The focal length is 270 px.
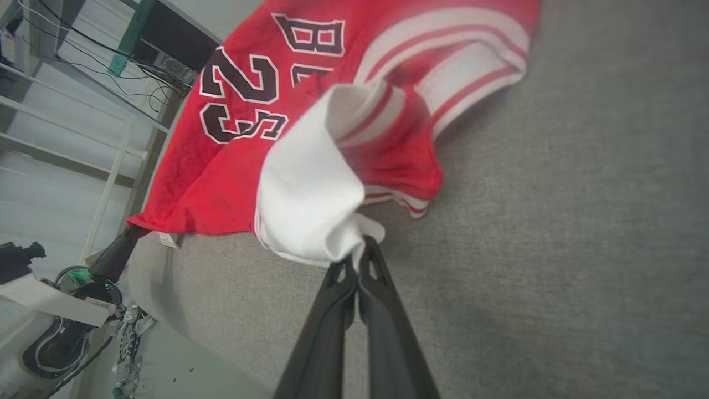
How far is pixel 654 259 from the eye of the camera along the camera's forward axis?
0.276ft

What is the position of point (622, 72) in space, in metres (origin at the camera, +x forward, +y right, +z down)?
(0.097, 0.101, -0.056)

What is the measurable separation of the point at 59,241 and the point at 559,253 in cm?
250.6

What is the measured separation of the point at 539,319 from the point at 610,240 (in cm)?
3.7

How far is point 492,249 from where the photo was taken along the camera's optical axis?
0.376ft

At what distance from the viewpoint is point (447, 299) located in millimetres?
123

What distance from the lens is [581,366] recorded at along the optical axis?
0.301 feet

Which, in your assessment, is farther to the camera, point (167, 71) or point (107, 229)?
point (107, 229)

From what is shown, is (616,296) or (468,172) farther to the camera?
(468,172)

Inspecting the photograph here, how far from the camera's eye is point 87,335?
0.908 ft

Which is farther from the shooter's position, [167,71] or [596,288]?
[167,71]

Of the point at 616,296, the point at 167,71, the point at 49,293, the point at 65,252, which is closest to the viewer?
the point at 616,296

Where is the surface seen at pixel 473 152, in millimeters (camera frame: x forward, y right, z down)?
(125, 55, -32)

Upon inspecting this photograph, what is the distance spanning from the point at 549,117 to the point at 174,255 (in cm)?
40.2

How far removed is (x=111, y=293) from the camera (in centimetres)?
30.1

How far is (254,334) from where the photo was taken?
21.5 centimetres

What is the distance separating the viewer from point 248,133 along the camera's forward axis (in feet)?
0.803

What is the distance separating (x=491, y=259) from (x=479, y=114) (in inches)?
2.61

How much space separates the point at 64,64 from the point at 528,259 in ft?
5.454

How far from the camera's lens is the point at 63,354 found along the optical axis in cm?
26.2

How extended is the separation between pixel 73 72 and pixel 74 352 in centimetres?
139.6

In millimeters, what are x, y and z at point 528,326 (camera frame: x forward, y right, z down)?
(103, 67, 40)

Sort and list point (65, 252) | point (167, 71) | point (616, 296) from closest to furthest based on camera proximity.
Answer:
point (616, 296), point (167, 71), point (65, 252)
